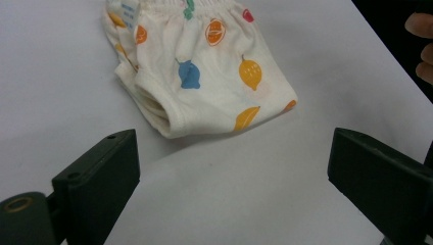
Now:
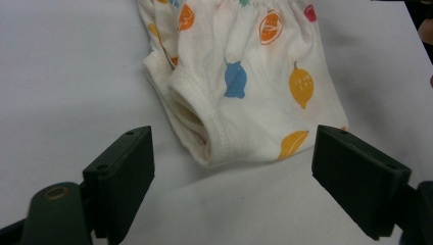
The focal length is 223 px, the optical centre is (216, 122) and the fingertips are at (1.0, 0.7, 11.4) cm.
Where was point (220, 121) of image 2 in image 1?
[178, 106]
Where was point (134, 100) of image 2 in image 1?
[112, 102]
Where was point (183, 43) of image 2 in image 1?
[140, 53]
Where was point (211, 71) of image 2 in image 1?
[165, 69]
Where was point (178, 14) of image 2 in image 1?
[134, 33]
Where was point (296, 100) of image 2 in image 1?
[247, 84]
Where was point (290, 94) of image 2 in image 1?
[241, 80]
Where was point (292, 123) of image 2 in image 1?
[245, 102]
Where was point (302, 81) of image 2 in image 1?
[251, 69]
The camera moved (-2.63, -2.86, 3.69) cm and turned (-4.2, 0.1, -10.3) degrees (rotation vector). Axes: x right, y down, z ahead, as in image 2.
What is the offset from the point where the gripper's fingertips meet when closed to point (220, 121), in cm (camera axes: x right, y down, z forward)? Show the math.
In image 1: (178, 106)
Lens distortion: small
Corrected for the turn = (178, 106) rotated by (4.2, -0.1, 10.3) degrees = (182, 83)
Parallax in x = 182 - 220 = -38 px
Pixels from centre = 182 - 216 = -34 px
Depth = (focal length * move right - pixels from centre * move ahead) / parallax = (223 * (-2.63) - (-34) * 3.69) / (-38) = (-586.49 - (-125.46)) / (-38) = -461.03 / (-38) = 12.1 cm
Right of the camera = (x - centre x) * depth / focal length = (220 - 216) * 12.1 / 223 = 0.2 cm
Down from the camera = (y - centre y) * depth / focal length = (121 - 122) * 12.1 / 223 = -0.1 cm
From the fingertips = (right, down, depth) - fingertips = (0.2, -0.1, 12.1) - (1.0, 0.7, 11.4) = (-0.8, -0.8, 0.7) cm
If I closed now, would that point be between the fingertips? maybe
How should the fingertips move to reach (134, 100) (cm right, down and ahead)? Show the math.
In image 1: (112, 102)
Lens distortion: small
Corrected for the turn = (112, 102) rotated by (4.2, -0.1, 10.3) degrees = (117, 67)
Parallax in y = 67 - 100 = -33 px
Pixels from centre = 67 - 122 = -55 px
Depth = (focal length * move down - pixels from centre * move ahead) / parallax = (223 * (-2.86) - (-55) * 3.69) / (-33) = (-637.78 - (-202.95)) / (-33) = -434.83 / (-33) = 13.2 cm
Right of the camera = (x - centre x) * depth / focal length = (134 - 216) * 13.2 / 223 = -4.9 cm
Down from the camera = (y - centre y) * depth / focal length = (100 - 122) * 13.2 / 223 = -1.3 cm
From the fingertips = (right, down, depth) - fingertips = (-4.9, -1.3, 13.2) - (1.0, 0.7, 11.4) = (-5.9, -2.0, 1.8) cm
If I closed now, would that point be between the fingertips? no
